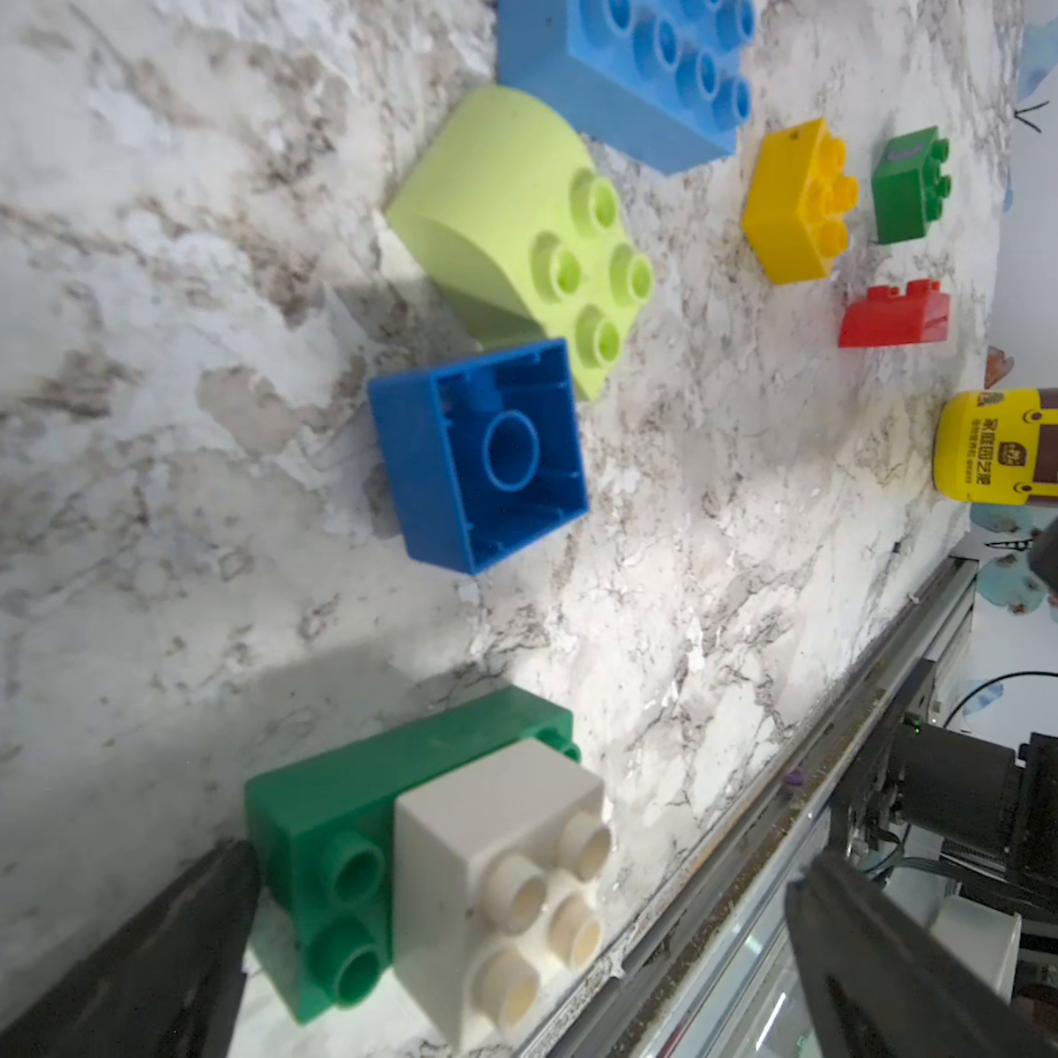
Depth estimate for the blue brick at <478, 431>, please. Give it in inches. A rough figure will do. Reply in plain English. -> The camera is 4 inches from the blue brick at <478, 431>.
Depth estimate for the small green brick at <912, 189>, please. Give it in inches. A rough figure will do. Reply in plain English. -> The camera is 11 inches from the small green brick at <912, 189>.
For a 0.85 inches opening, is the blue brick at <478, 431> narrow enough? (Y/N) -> N.
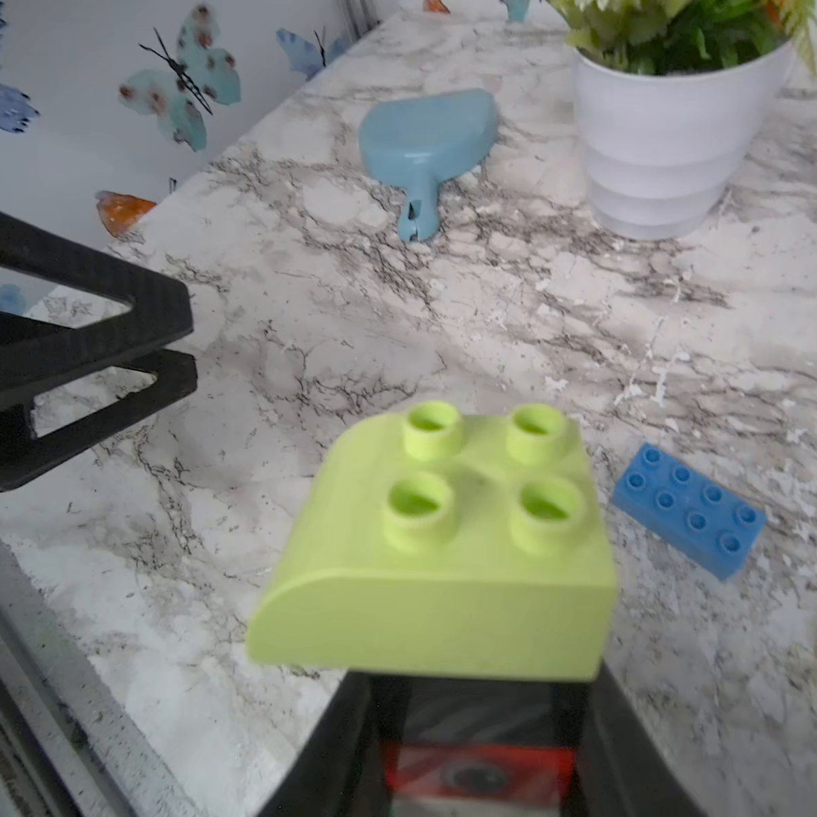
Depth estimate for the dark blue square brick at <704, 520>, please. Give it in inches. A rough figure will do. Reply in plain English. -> The camera is 9 inches from the dark blue square brick at <704, 520>.
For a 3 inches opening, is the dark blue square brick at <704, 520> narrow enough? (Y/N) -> Y.
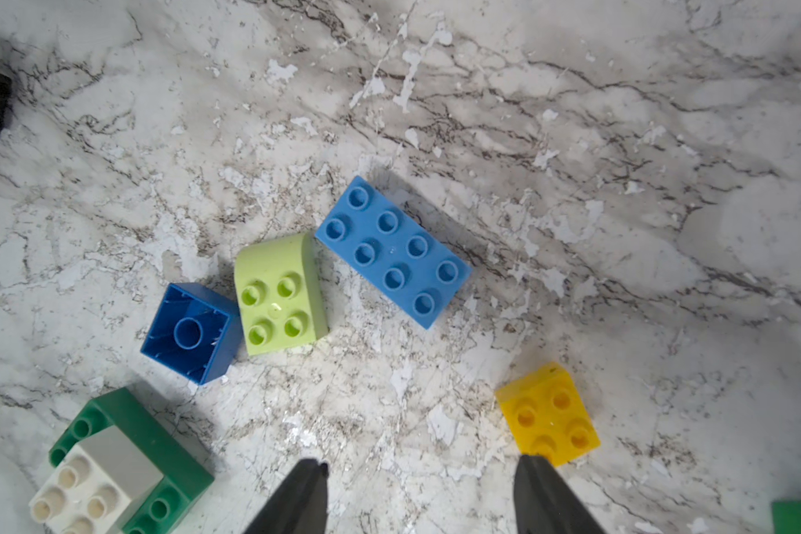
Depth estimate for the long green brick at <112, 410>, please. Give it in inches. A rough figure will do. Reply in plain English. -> The camera is 7 inches from the long green brick at <112, 410>.
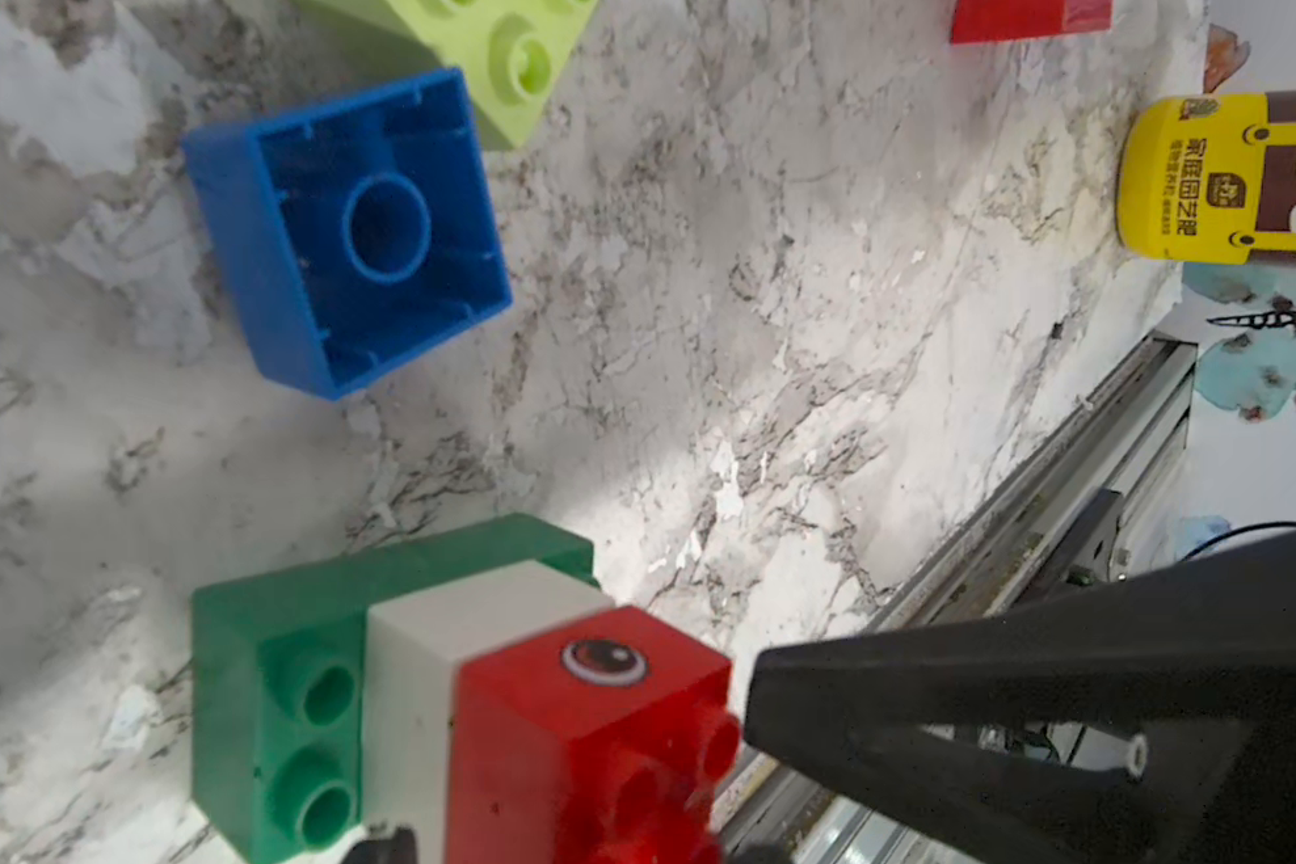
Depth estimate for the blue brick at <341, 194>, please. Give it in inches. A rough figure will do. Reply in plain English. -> The camera is 4 inches from the blue brick at <341, 194>.
